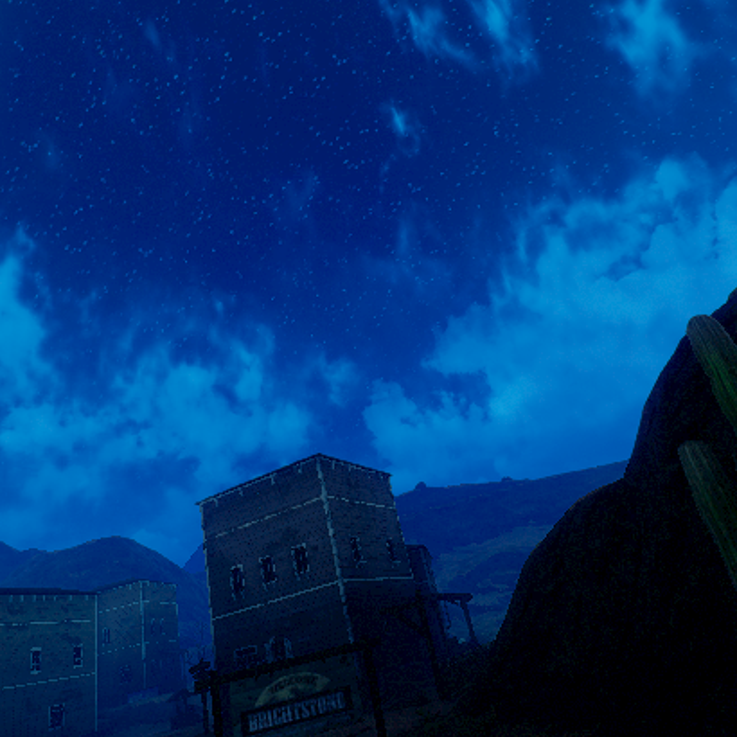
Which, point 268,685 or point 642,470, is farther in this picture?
point 268,685

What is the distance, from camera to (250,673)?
35.9 ft

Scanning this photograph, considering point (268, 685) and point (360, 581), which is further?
point (360, 581)

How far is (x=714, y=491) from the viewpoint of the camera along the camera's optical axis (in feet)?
16.6

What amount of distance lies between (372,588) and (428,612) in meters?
9.55

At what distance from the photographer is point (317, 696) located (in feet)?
35.4

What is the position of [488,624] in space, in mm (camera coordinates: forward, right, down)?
(70038, 14184, 30611)

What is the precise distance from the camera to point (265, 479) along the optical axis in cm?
3083

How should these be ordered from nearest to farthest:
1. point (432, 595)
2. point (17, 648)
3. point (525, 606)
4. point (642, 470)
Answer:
1. point (642, 470)
2. point (525, 606)
3. point (432, 595)
4. point (17, 648)

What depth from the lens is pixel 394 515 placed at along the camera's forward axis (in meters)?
35.0

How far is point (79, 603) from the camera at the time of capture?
1891 inches

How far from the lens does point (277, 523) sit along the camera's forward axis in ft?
97.4

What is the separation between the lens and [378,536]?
32.1 meters

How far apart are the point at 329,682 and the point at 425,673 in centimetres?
1806

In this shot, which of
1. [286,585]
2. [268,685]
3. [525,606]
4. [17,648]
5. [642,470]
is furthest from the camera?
[17,648]

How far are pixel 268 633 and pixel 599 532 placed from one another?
21903 millimetres

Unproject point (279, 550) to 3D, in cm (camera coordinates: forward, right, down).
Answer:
(2919, -452, 918)

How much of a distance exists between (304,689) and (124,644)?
2318 inches

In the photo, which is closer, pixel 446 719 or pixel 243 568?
pixel 446 719

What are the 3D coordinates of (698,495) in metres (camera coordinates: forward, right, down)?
(5.17, 2.91, 1.12)

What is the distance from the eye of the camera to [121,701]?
190 ft

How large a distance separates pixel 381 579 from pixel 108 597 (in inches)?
1749

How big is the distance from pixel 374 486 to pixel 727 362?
97.4ft
